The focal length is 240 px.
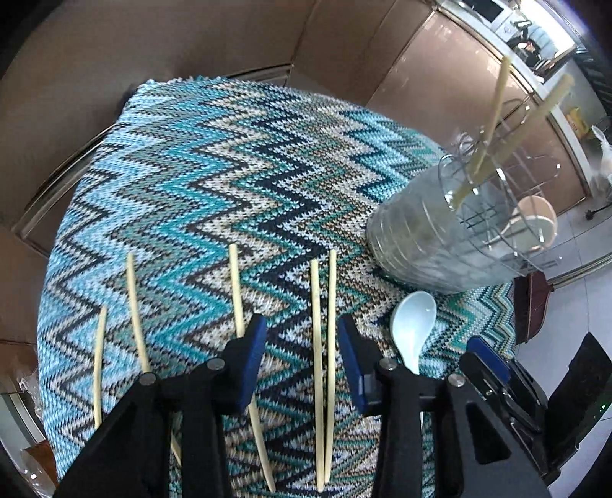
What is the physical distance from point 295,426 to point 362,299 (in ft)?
0.362

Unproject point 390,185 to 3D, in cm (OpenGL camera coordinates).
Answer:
(9.6, 7.9, -23.5)

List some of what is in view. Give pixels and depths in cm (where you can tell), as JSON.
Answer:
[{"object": "clear utensil holder", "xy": [439, 238]}, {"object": "zigzag cloth", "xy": [199, 184], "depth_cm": 17.0}, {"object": "pale blue spoon", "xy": [414, 322], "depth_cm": 17.2}]

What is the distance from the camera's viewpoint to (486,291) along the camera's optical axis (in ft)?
0.795

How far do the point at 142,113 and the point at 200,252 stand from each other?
0.599 ft

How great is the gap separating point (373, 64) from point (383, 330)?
0.813m

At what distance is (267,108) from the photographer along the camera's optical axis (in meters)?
0.217

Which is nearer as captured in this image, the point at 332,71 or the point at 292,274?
the point at 292,274

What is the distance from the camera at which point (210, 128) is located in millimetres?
189

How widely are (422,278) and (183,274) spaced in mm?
185

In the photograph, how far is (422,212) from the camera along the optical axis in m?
0.135

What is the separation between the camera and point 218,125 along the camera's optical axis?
193 millimetres

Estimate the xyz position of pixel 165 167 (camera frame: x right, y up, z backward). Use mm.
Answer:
(-118, 77, -165)

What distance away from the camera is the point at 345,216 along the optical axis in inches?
7.92

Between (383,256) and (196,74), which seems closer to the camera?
(383,256)

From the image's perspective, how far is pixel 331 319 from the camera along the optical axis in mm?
165

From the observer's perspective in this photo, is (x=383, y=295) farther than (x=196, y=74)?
No

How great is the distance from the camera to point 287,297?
164mm
